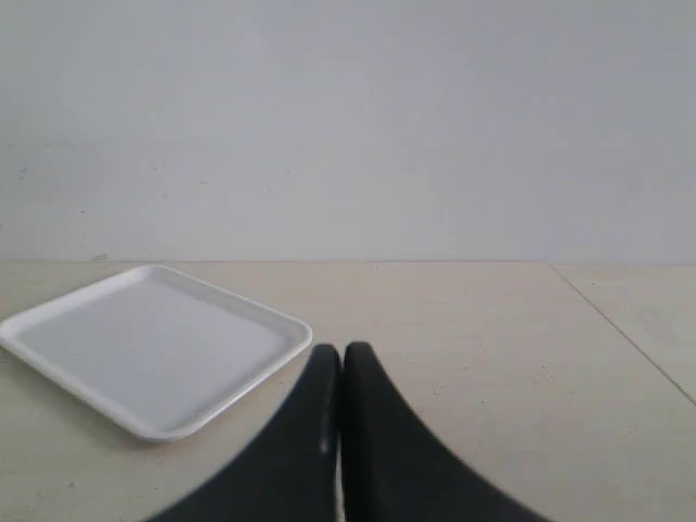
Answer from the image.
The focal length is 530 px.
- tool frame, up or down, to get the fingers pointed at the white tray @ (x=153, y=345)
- down
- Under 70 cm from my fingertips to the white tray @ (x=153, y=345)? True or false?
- true
